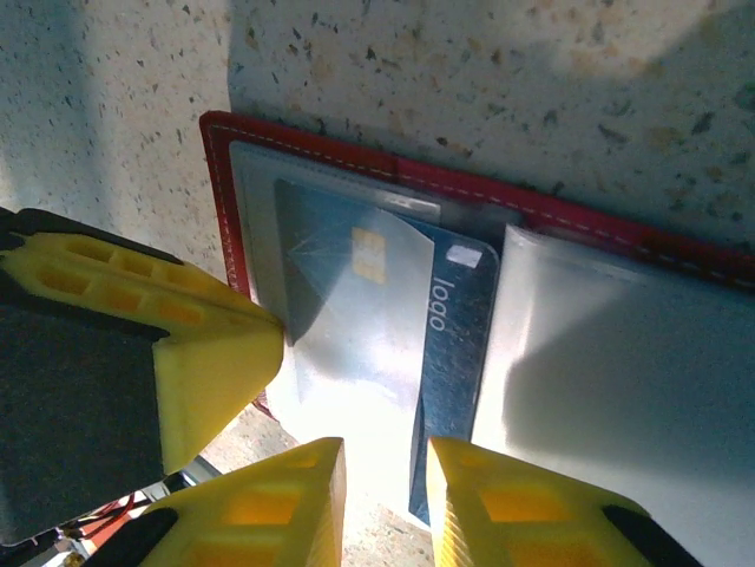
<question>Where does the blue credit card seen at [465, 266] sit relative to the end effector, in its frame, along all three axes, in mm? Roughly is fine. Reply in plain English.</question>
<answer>Looks like 14 millimetres right, 40 millimetres up and 6 millimetres forward.</answer>
